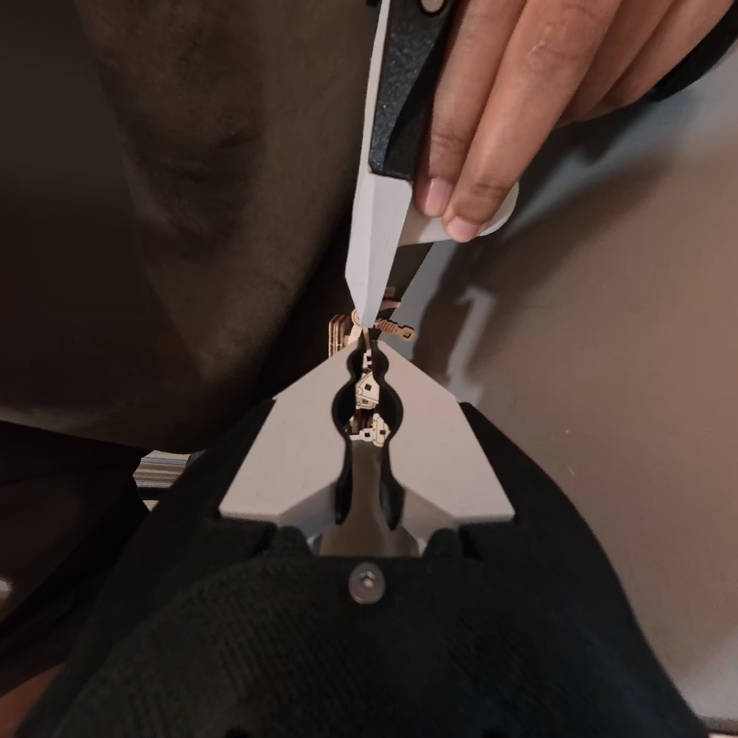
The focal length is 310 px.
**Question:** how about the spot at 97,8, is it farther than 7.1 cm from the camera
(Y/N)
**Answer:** Y

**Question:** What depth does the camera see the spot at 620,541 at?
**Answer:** The estimated depth of the spot at 620,541 from the camera is 10.0 cm.

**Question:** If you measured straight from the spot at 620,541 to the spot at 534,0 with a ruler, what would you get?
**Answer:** Measured in 3D, the distance from the spot at 620,541 to the spot at 534,0 is 14.9 cm.

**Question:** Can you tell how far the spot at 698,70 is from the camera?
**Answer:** From the look of it, the spot at 698,70 is 10.6 cm from the camera.

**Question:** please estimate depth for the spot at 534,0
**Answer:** The image puts the spot at 534,0 at a depth of 7.0 cm.

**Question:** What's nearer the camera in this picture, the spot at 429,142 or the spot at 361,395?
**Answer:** Of the spot at 429,142 and the spot at 361,395, the lower depth value goes to the spot at 429,142.

